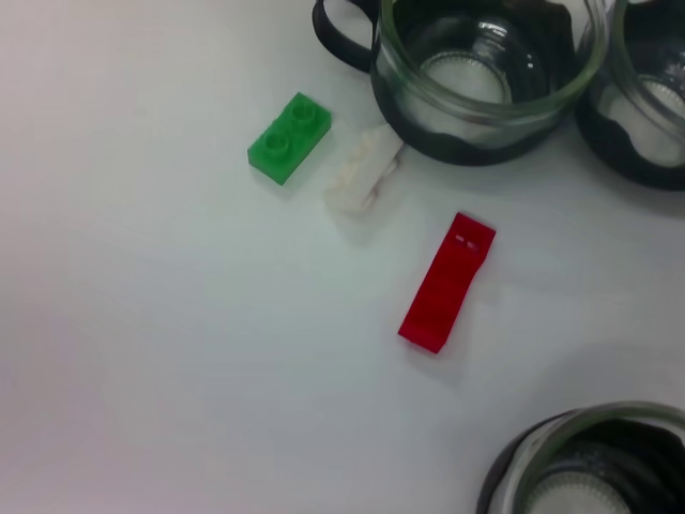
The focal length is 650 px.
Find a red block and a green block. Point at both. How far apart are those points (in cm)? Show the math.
Red block: pixel (431, 316), depth ≈ 22.3 cm
Green block: pixel (282, 149), depth ≈ 23.8 cm
Difference across the image ≈ 8.0 cm
Depth difference = 23.8 - 22.3 = 1.5 cm
Total distance = √(difference across the image² + depth difference²) = √(8.0² + 1.5²) = 8.1 cm
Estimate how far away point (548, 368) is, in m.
0.227
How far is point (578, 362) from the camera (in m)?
0.229
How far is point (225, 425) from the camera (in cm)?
21.4
